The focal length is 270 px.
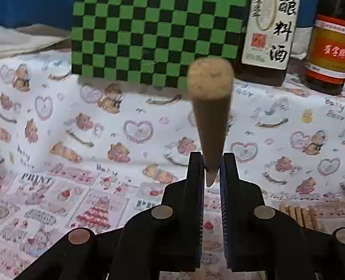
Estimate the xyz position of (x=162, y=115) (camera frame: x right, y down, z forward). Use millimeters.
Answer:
(-11, -29, 310)

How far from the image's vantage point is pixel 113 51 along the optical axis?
0.26 m

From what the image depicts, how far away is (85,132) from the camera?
0.33 meters

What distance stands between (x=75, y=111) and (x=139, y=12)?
0.15 metres

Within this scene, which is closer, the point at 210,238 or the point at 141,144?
the point at 210,238

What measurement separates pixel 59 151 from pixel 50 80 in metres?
0.10

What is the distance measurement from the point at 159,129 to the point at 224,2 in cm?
16.3

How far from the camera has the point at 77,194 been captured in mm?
317

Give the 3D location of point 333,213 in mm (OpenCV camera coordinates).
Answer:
(217, 112, 316)

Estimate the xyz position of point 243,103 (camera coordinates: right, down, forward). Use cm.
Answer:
(8.1, -4.1, 29.8)

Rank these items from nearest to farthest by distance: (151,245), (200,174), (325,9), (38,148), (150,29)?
(151,245) → (200,174) → (150,29) → (325,9) → (38,148)

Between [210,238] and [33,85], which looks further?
[33,85]

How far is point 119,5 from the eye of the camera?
9.13 inches

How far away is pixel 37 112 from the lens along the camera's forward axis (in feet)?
1.06

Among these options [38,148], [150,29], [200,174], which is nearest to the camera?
[200,174]

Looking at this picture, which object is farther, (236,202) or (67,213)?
(67,213)

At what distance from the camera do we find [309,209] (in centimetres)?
32.5

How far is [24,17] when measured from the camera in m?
0.30

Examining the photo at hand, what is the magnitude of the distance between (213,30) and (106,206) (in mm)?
230

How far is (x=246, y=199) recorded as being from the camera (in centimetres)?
8.7

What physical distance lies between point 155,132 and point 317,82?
0.22 m

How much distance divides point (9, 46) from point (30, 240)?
0.813 ft

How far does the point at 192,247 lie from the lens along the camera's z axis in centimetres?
7.2
